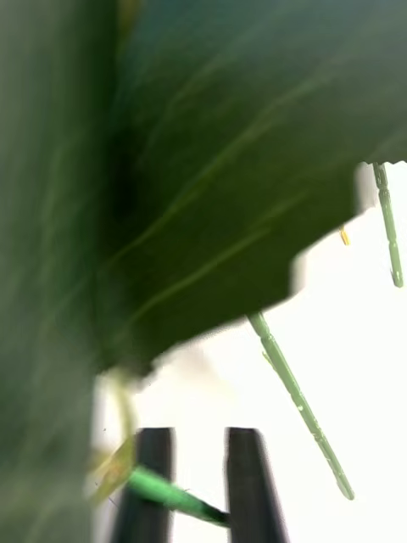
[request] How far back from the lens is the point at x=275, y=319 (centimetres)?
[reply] 15.5 cm
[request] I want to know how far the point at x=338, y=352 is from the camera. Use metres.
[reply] 0.178 m
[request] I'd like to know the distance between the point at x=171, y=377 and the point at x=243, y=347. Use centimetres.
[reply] 3.5 cm
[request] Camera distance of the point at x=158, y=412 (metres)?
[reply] 0.125 m
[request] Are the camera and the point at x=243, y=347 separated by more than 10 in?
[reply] No
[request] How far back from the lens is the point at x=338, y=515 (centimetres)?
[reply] 17.9 cm
